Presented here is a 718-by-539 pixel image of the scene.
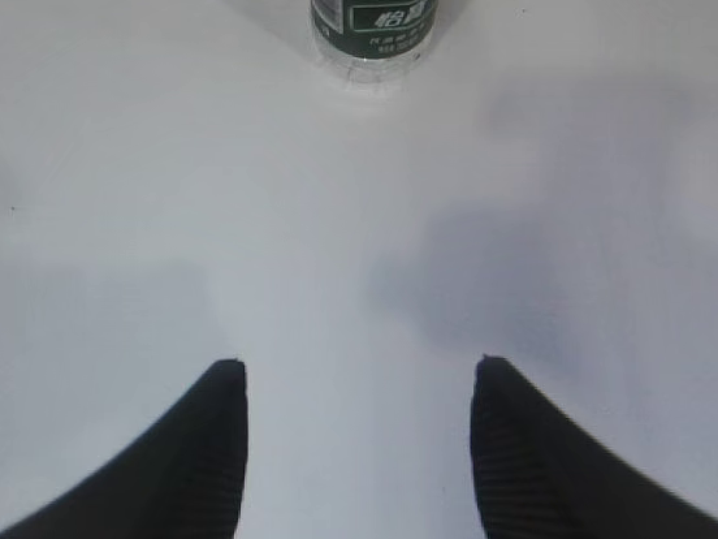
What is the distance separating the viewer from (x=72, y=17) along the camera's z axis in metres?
0.328

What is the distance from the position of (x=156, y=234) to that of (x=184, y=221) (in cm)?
1.4

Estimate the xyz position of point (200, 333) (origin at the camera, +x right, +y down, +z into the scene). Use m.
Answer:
(-0.072, 0.029, 0.292)

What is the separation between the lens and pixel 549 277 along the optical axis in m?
0.301

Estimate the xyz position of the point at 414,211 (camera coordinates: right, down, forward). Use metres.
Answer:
(0.027, -0.028, 0.307)

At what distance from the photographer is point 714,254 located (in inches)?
12.03

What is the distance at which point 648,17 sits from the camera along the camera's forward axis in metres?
0.335

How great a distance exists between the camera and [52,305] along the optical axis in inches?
11.55

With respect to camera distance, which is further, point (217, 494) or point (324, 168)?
point (324, 168)

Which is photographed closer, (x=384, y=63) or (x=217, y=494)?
(x=217, y=494)

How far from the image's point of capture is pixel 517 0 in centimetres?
33.6

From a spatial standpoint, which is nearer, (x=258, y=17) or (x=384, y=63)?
(x=384, y=63)

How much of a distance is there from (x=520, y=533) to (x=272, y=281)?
8.43 inches

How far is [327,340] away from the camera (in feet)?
0.958

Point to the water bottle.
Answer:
[373, 4]

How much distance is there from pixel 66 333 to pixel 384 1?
0.201m

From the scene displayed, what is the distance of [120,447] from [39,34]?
0.212 metres

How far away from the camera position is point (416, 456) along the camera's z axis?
28.1cm
